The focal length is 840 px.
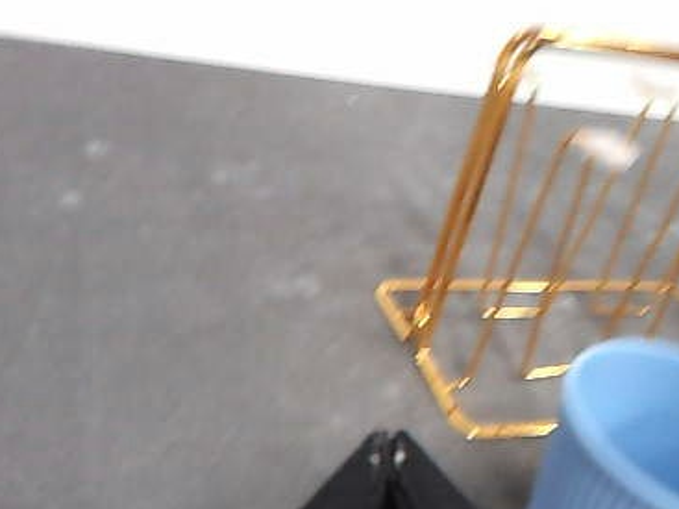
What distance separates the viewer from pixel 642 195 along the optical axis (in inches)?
27.59

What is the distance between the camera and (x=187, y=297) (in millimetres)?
455

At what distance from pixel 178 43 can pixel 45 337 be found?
42.7cm

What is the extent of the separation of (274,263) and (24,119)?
8.81 inches

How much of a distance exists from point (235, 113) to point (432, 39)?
0.765ft

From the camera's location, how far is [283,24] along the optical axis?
77.5 cm

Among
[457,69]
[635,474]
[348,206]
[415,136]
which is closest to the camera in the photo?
[635,474]

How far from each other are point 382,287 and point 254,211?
109 mm

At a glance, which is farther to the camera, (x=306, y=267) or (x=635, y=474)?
(x=306, y=267)

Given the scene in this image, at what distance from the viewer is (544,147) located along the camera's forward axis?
2.478ft

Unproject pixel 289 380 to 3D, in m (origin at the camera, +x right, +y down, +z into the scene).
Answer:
(-0.024, 0.062, 0.410)

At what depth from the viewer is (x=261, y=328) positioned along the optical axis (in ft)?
1.452

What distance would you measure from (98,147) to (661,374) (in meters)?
0.423

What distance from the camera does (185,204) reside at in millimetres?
544

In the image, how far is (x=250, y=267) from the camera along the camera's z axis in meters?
0.494

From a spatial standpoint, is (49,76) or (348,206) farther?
(49,76)

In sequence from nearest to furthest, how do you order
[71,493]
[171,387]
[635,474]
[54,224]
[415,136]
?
[635,474], [71,493], [171,387], [54,224], [415,136]

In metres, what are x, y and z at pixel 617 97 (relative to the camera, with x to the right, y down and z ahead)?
(0.299, -0.170, 0.900)

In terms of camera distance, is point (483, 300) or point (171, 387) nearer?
point (171, 387)

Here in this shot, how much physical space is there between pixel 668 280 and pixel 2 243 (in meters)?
0.430

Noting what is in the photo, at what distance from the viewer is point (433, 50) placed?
0.824 m

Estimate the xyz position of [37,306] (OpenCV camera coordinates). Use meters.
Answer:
(-0.148, 0.026, 0.422)

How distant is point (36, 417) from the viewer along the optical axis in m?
0.356
